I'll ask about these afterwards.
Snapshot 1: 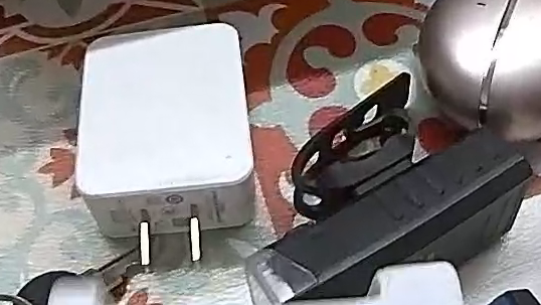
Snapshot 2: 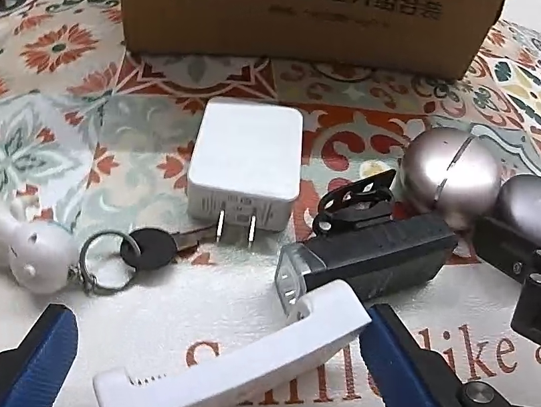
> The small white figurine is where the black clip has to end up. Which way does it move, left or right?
left
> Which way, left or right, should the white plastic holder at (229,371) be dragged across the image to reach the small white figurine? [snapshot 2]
left
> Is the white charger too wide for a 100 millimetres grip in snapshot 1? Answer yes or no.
no
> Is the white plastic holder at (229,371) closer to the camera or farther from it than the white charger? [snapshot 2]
closer
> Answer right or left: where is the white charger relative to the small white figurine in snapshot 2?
right
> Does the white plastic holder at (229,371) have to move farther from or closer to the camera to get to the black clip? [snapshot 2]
farther
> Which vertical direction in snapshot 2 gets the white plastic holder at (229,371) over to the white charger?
up
